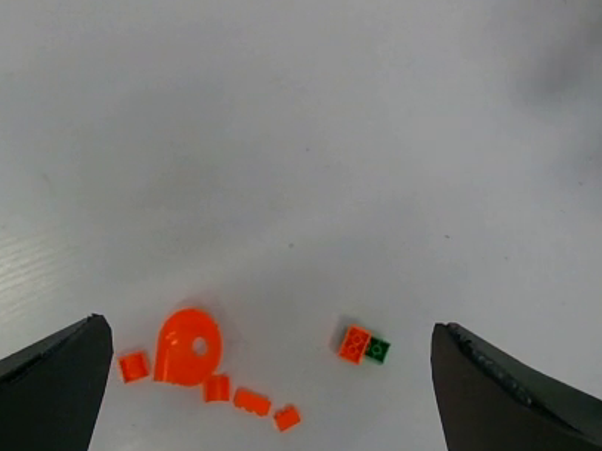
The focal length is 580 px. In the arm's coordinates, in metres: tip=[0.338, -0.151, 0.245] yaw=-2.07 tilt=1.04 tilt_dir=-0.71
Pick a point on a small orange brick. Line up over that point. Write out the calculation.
Small orange brick: pixel (250, 399)
Where the gripper would land: (164, 330)
Error right in the picture ≈ 0.058 m
Error up in the picture ≈ -0.045 m
Picture right, in the arm's axes = (cos(yaw), sin(yaw)) = (cos(-2.07), sin(-2.07)) = (-0.479, -0.878)
Picture up, in the arm's axes = (-sin(yaw), cos(yaw)) = (0.878, -0.479)
Move = error right × picture right + error up × picture up = 0.058 × (-0.479, -0.878) + (-0.045) × (0.878, -0.479) = (-0.067, -0.029) m
Goal = tip + move = (0.338, -0.151) + (-0.067, -0.029) = (0.271, -0.180) m
Distance to move = √((-0.067)² + (-0.029)²) = 0.073 m
Lined up before the move (within 0.02 m)? 0.073 ≥ 0.02, so no
